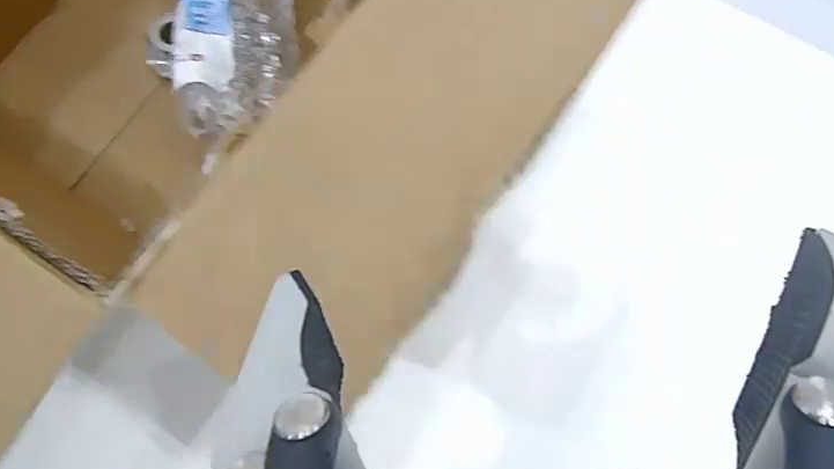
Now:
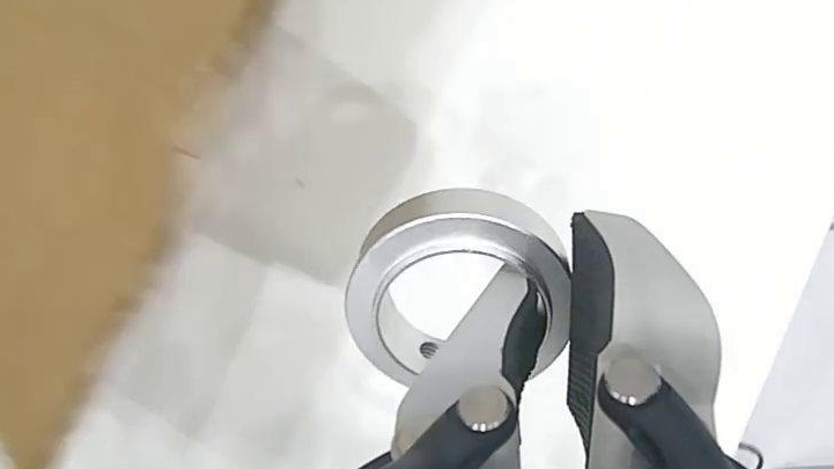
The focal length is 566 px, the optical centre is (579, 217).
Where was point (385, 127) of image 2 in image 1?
[490, 240]
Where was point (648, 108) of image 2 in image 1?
[693, 243]
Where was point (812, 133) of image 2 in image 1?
hidden
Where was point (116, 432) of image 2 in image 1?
out of view
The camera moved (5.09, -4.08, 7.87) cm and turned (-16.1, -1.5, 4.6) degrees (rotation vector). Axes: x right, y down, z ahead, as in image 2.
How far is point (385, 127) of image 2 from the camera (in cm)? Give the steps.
Match in image 1: (490, 240)
Lens distortion: small
Corrected for the turn = (490, 240) rotated by (16.1, 1.5, -4.6) degrees = (499, 85)
Parallax in x = 499 - 385 = 114 px
Pixels from centre = 499 - 579 = -80 px
Depth = (focal length * move right - pixels from centre * move ahead) / parallax = (566 * 5.09 - (-80) * 7.87) / 114 = (2880.94 - (-629.6)) / 114 = 3510.54 / 114 = 30.8 cm
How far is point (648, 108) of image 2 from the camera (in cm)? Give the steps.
Match in image 1: (693, 243)
Lens distortion: small
Corrected for the turn = (693, 243) rotated by (16.1, 1.5, -4.6) degrees = (707, 71)
Parallax in x = 707 - 648 = 59 px
Pixels from centre = 707 - 579 = 128 px
Depth = (focal length * move right - pixels from centre * move ahead) / parallax = (566 * 5.09 - 128 * 7.87) / 59 = (2880.94 - 1007.36) / 59 = 1873.58 / 59 = 31.8 cm
